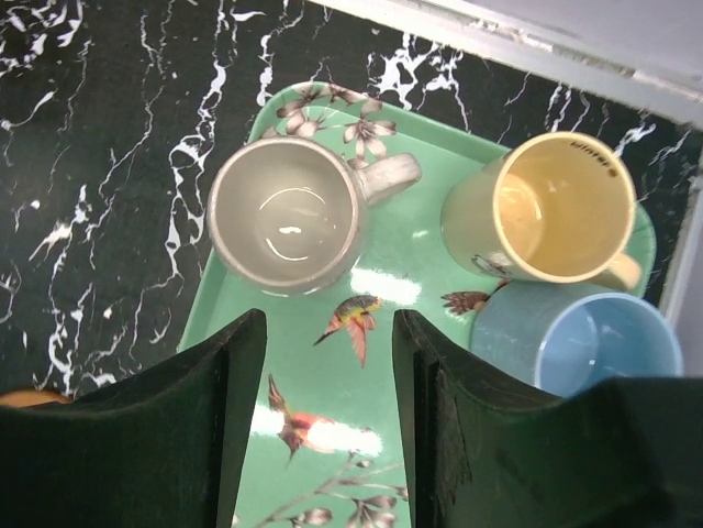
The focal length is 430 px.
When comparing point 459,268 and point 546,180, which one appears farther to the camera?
point 459,268

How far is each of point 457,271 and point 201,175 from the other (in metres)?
0.199

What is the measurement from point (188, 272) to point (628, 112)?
35.9 cm

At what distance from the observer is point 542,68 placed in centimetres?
32.9

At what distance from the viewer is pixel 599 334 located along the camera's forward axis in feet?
1.040

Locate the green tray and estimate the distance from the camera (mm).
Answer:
(406, 265), 318 mm

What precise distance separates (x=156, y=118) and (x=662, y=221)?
0.394m

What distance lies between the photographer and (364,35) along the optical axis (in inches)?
12.48

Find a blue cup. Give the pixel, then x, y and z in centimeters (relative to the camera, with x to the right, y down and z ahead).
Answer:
(593, 347), at (18.1, 5.9, 32.2)

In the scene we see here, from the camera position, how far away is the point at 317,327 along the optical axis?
0.314 meters

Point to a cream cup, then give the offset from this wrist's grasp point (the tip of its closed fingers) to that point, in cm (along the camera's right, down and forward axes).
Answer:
(287,215), offset (-3.7, -5.4, 15.1)

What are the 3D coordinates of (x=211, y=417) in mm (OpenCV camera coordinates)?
(-28, 30, 86)

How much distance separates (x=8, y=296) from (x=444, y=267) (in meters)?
0.311

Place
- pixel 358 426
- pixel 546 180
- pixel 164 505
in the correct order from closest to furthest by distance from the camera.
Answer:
pixel 164 505 < pixel 546 180 < pixel 358 426

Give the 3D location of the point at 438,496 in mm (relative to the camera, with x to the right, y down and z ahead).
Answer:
(17, 44, 82)

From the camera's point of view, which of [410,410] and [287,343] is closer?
[410,410]

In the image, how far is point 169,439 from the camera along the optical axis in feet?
0.215

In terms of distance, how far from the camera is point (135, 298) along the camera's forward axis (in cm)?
30.7

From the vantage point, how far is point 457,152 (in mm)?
318

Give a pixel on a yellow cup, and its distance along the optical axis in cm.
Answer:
(560, 210), 29.4 cm

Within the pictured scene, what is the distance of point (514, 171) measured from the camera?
0.306 metres
